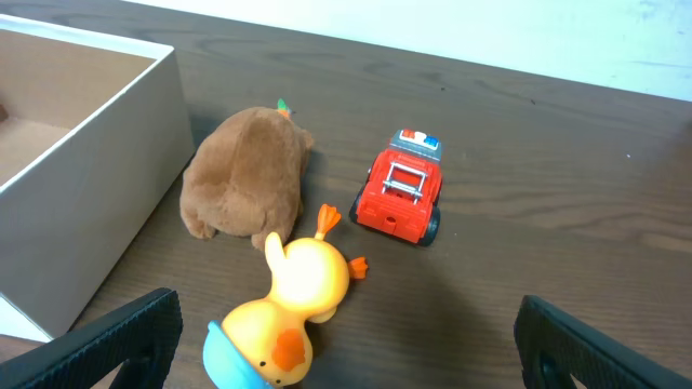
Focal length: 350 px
Determine if the end effector, advanced 0.3 m along its pointing direction, would still be short of the plush toy near (x=241, y=177).
Answer: no
I need to point straight at the box near (x=97, y=149). How much left/right, how much up/down? In m, please. Count right and down as positive.
Answer: (-0.145, -0.010)
The plush toy near (x=241, y=177): left or right of the hand?
Answer: left
The box near (x=97, y=149) — how far ahead of the fingertips along the approach axis? In m, please.
Answer: 0.124
